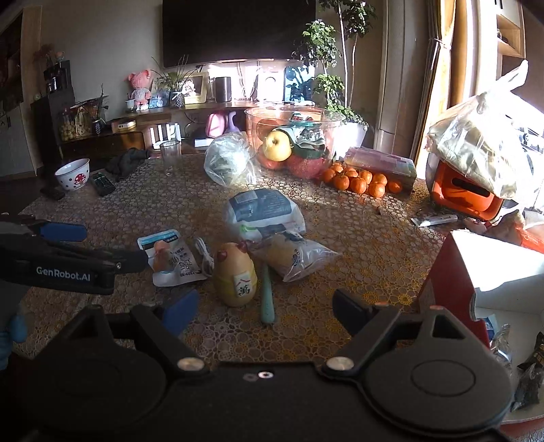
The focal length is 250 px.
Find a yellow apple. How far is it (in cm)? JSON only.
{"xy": [277, 146], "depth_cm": 52.2}
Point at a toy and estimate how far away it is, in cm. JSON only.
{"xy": [235, 274], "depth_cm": 25.2}
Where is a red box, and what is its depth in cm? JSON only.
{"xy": [442, 282], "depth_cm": 22.0}
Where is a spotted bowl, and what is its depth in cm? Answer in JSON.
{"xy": [73, 172], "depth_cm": 52.8}
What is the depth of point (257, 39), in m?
1.445
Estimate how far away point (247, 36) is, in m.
1.436
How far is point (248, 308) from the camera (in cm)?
28.6
